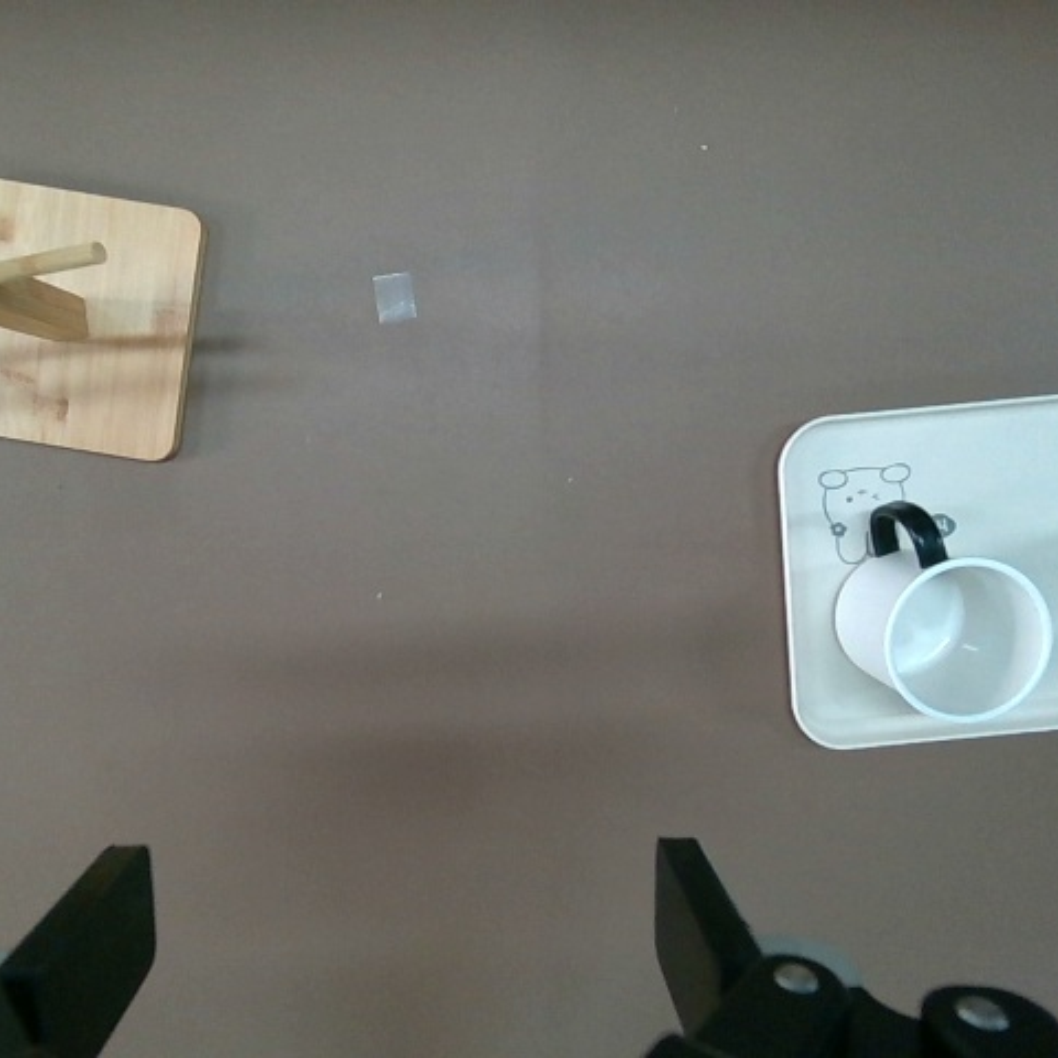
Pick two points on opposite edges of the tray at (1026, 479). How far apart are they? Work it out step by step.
Real size ≈ 22.0 cm
Edge pixels: (963, 405), (993, 734)
Size in the image = √((993 − 963)² + (734 − 405)²) = 330 px
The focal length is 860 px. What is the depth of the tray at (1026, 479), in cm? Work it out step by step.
Depth = focal length × real size ÷ size in the image = 860 × 22.0 ÷ 330 = 57.3 cm
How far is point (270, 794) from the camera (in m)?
0.572
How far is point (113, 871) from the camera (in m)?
0.137
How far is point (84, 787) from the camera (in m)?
0.573
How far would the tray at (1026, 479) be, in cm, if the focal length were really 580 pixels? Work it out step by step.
Depth = focal length × real size ÷ size in the image = 580 × 22.0 ÷ 330 = 38.7 cm
